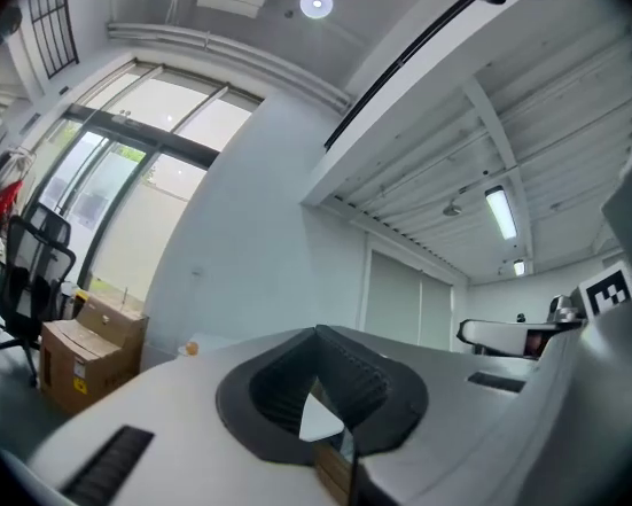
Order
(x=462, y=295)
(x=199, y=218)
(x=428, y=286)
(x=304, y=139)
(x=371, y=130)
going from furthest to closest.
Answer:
(x=462, y=295) → (x=428, y=286) → (x=304, y=139) → (x=199, y=218) → (x=371, y=130)

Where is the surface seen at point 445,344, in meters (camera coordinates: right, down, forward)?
(3.176, 2.348, 3.455)

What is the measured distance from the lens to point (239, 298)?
1552mm

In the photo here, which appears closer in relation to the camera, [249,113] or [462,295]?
[249,113]

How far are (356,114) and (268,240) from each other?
82.95 inches

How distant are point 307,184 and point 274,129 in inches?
43.50

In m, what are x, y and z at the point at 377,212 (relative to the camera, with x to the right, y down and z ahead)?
(0.915, -0.587, 2.417)

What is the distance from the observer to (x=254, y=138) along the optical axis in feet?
6.548

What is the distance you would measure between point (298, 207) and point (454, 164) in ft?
5.957

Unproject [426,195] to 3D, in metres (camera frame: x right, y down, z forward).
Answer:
(1.366, -0.695, 1.847)

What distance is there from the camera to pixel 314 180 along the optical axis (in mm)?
1854

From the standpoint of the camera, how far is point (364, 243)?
248.0 cm

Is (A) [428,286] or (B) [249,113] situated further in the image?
(A) [428,286]

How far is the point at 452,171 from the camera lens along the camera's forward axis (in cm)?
140.9

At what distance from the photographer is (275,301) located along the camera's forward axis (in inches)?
67.41

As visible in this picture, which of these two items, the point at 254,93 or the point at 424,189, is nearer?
the point at 424,189

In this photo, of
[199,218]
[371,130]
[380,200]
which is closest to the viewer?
[371,130]

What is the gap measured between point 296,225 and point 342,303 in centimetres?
109.7

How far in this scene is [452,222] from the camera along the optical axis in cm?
217.4

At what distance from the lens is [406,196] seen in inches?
77.23

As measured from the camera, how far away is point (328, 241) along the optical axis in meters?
2.186

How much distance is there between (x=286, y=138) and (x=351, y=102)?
68.96 inches

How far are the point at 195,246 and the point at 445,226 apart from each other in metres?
3.325
